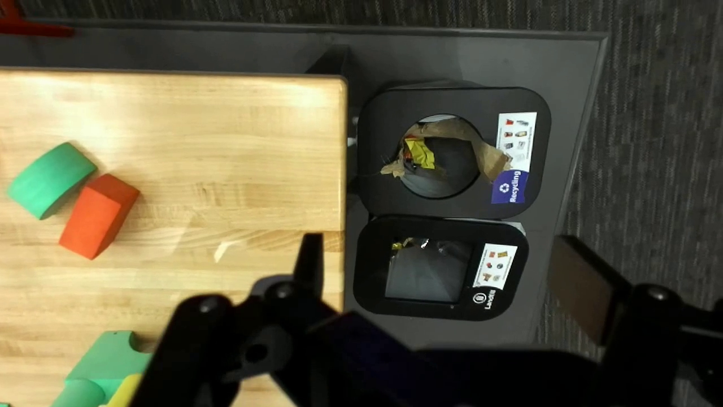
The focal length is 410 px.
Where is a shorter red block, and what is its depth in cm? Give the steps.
Location: (99, 215)
Edge pixels: (76, 252), (118, 179)
Apparent size = √((118 - 76)² + (252 - 179)²) = 84 px
Real size ≈ 8.2 cm
Depth = focal length × real size / apparent size = 410 × 8.2 / 84 = 40.0 cm
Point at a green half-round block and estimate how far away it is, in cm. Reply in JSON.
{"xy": [52, 180], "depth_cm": 38.2}
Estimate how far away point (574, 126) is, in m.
1.417
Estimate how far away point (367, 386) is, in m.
0.078
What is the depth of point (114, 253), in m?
0.447
